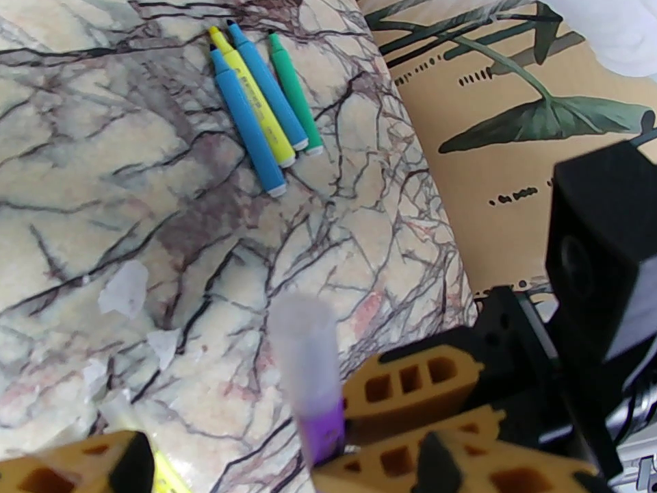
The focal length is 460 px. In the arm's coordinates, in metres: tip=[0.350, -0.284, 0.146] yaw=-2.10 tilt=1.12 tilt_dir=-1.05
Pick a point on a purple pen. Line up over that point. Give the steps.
Purple pen: pixel (308, 389)
Going straight down, the gripper lands at: (50, 414)
Gap right in the image ≈ 0.015 m
Gap up in the image ≈ 0.011 m
Image right, in the arm's axes = (cos(yaw), sin(yaw)) = (cos(-2.10), sin(-2.10)) = (-0.505, -0.863)
Image up, in the arm's axes = (-sin(yaw), cos(yaw)) = (0.863, -0.505)
Move = gap right * image right + gap up * image up = 0.015 * (-0.505, -0.863) + 0.011 * (0.863, -0.505) = (0.002, -0.018) m
Target = tip + move = (0.350, -0.284) + (0.002, -0.018) = (0.352, -0.302) m
Distance to move = sqrt(0.002^2 + (-0.018)^2) = 0.018 m
Lined up already (within 0.02 m)? 0.018 < 0.02, so yes
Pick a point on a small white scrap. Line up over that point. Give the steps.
Small white scrap: pixel (122, 294)
Going straight down, the gripper lands at: (50, 414)
Gap right in the image ≈ 0.035 m
Gap up in the image ≈ 0.065 m
Image right, in the arm's axes = (cos(yaw), sin(yaw)) = (cos(-2.10), sin(-2.10)) = (-0.505, -0.863)
Image up, in the arm's axes = (-sin(yaw), cos(yaw)) = (0.863, -0.505)
Move = gap right * image right + gap up * image up = 0.035 * (-0.505, -0.863) + 0.065 * (0.863, -0.505) = (0.038, -0.063) m
Target = tip + move = (0.350, -0.284) + (0.038, -0.063) = (0.388, -0.347) m
Distance to move = sqrt(0.038^2 + (-0.063)^2) = 0.074 m
Lined up already (within 0.02 m)? 0.074 >= 0.02, so no
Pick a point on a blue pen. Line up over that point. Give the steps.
Blue pen: pixel (265, 80)
Going straight down, the gripper lands at: (50, 414)
Gap right in the image ≈ 0.119 m
Gap up in the image ≈ 0.253 m
Image right, in the arm's axes = (cos(yaw), sin(yaw)) = (cos(-2.10), sin(-2.10)) = (-0.505, -0.863)
Image up, in the arm's axes = (-sin(yaw), cos(yaw)) = (0.863, -0.505)
Move = gap right * image right + gap up * image up = 0.119 * (-0.505, -0.863) + 0.253 * (0.863, -0.505) = (0.158, -0.230) m
Target = tip + move = (0.350, -0.284) + (0.158, -0.230) = (0.508, -0.514) m
Distance to move = sqrt(0.158^2 + (-0.230)^2) = 0.279 m
Lined up already (within 0.02 m)? 0.279 >= 0.02, so no
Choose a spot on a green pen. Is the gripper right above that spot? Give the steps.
Green pen: pixel (280, 58)
Going straight down, the gripper lands at: (50, 414)
Gap right in the image ≈ 0.140 m
Gap up in the image ≈ 0.294 m
Image right, in the arm's axes = (cos(yaw), sin(yaw)) = (cos(-2.10), sin(-2.10)) = (-0.505, -0.863)
Image up, in the arm's axes = (-sin(yaw), cos(yaw)) = (0.863, -0.505)
Move = gap right * image right + gap up * image up = 0.140 * (-0.505, -0.863) + 0.294 * (0.863, -0.505) = (0.183, -0.269) m
Target = tip + move = (0.350, -0.284) + (0.183, -0.269) = (0.533, -0.553) m
Distance to move = sqrt(0.183^2 + (-0.269)^2) = 0.325 m
Lined up (within 0.02 m)? 0.325 >= 0.02, so no
